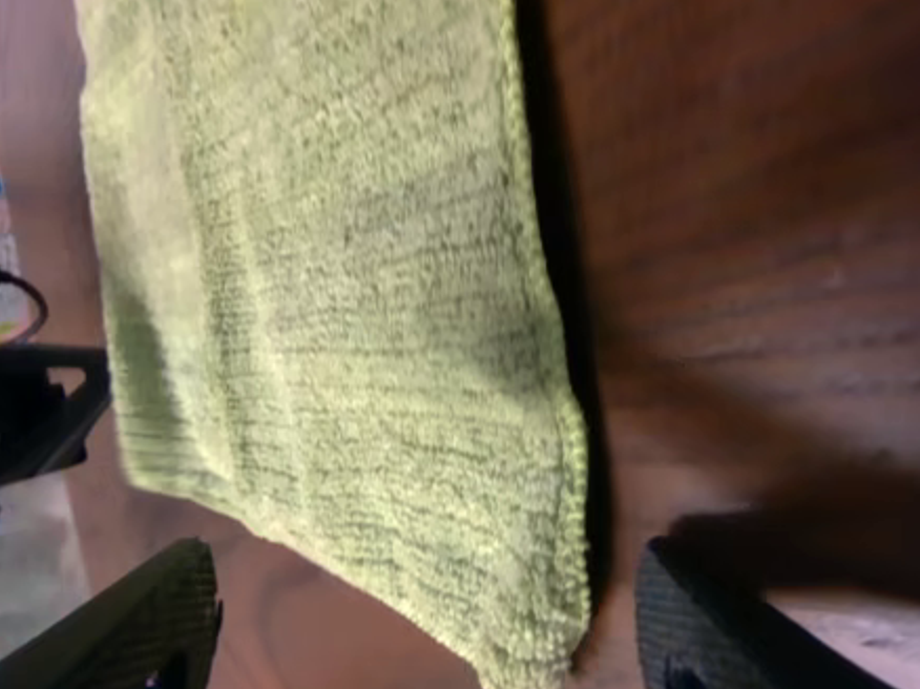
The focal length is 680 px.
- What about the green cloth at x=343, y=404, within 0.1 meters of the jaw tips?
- yes
